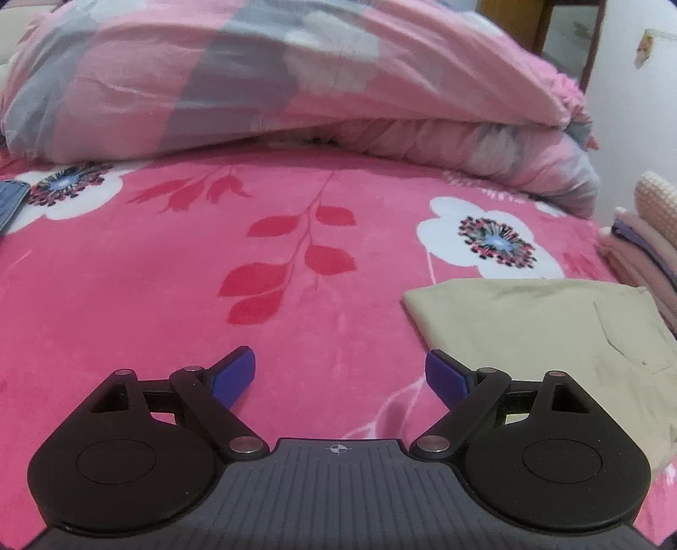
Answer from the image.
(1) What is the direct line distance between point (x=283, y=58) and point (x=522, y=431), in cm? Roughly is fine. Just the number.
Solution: 42
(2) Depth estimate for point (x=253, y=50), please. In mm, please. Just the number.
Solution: 300
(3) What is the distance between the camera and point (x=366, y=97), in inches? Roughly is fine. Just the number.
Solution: 16
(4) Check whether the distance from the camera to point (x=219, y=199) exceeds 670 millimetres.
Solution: no
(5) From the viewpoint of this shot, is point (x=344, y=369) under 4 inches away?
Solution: no
